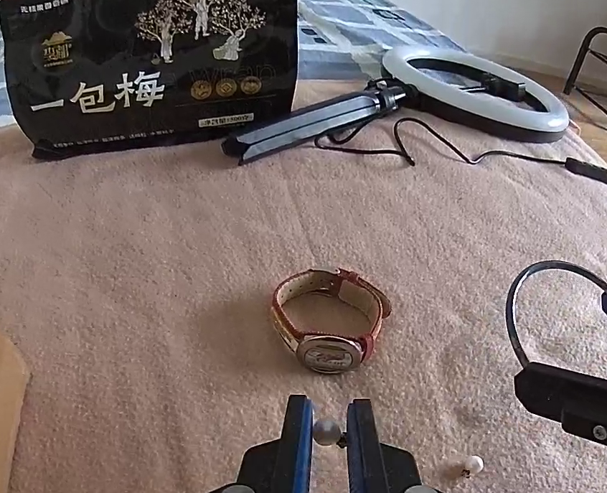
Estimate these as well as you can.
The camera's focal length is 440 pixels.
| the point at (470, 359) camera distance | 23 centimetres |
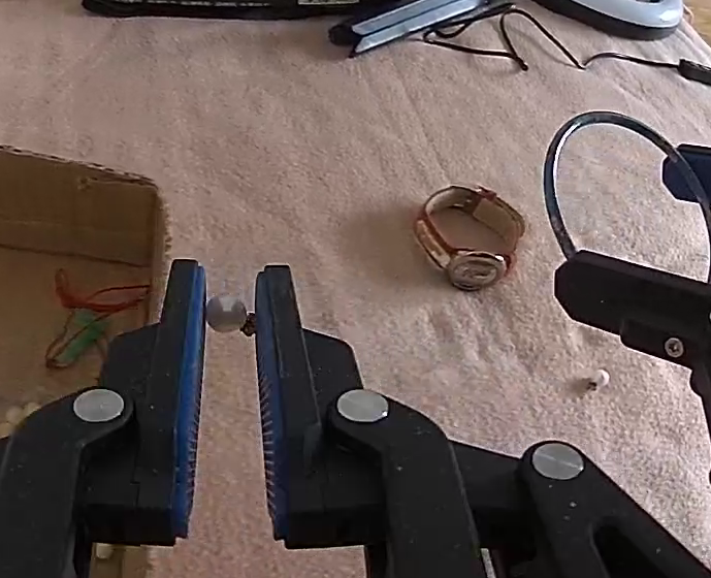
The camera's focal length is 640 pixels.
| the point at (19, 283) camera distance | 26 centimetres |
